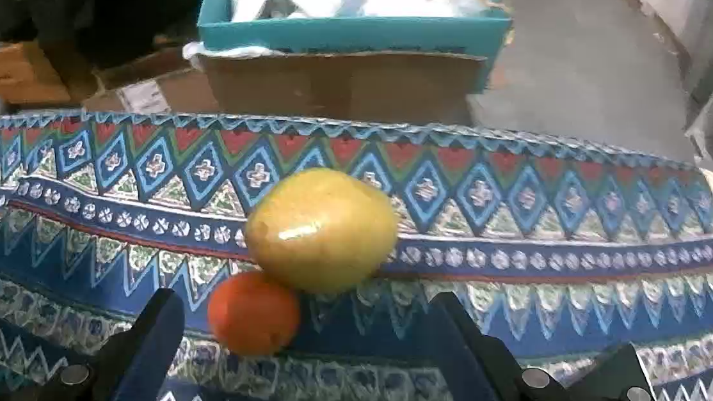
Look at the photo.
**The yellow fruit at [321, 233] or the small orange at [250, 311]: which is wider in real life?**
yellow fruit

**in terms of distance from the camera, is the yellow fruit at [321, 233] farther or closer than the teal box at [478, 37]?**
closer

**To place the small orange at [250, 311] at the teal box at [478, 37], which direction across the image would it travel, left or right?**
right

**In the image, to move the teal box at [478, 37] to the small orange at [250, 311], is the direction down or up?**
down

